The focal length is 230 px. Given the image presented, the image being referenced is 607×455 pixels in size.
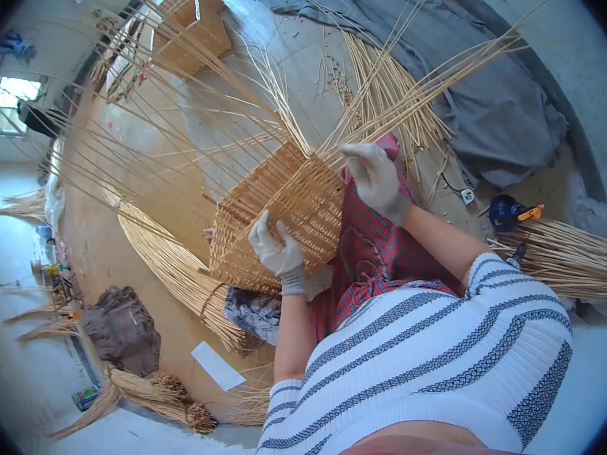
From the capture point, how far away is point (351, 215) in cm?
55.4

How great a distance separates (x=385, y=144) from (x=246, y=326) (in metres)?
0.680

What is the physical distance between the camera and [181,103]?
4.094ft

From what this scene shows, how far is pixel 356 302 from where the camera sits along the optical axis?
0.484m

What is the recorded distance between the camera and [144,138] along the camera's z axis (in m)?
1.262

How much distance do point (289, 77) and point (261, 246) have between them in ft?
2.915

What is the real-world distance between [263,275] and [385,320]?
1.485 feet

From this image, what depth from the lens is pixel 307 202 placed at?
546 mm

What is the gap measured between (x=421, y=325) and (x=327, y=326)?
1.251ft

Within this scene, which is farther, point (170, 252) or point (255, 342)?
point (170, 252)

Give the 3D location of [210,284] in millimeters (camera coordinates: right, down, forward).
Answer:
(-421, 260, 982)

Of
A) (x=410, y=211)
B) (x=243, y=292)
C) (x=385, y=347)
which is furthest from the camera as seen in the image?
(x=243, y=292)

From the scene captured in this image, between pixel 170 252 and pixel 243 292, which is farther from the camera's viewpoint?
pixel 170 252

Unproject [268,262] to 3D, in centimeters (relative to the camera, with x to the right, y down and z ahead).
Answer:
(-7.2, 7.3, 47.8)

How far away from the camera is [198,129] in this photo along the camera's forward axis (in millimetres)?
1190

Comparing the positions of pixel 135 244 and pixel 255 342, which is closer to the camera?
pixel 255 342

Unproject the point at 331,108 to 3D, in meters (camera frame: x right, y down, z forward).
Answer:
(0.122, -0.507, 0.900)

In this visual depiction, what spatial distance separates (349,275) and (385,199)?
0.326 m

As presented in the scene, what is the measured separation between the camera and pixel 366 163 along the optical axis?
1.174ft

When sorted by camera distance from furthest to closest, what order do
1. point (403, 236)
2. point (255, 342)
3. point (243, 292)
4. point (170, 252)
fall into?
1. point (170, 252)
2. point (255, 342)
3. point (243, 292)
4. point (403, 236)

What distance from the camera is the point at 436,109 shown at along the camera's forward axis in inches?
29.05

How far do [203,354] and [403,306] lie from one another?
1361 mm

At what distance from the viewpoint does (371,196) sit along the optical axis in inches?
15.60
